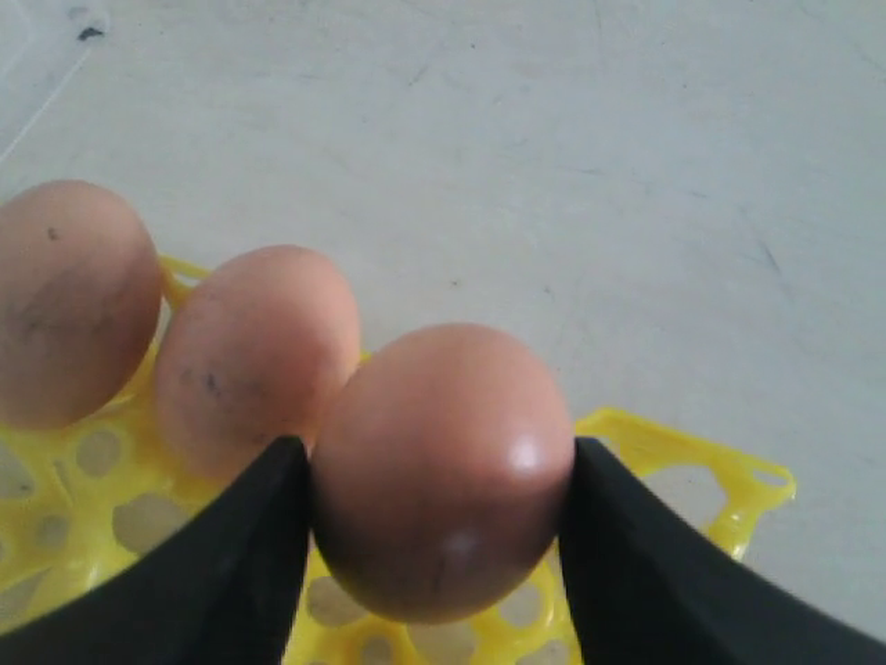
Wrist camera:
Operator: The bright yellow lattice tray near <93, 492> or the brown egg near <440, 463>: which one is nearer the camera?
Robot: The brown egg
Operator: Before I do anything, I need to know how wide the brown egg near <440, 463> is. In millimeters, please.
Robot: Around 40 millimeters
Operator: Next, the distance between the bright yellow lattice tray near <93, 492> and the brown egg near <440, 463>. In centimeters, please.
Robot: Around 13.5 centimeters
